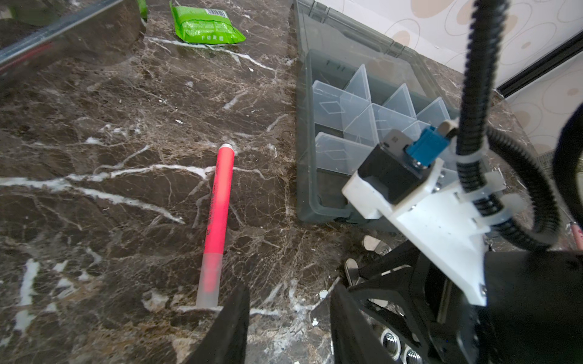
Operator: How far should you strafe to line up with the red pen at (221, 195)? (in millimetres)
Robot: 59 millimetres to the left
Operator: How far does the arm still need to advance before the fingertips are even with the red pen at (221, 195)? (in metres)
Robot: about 0.097 metres
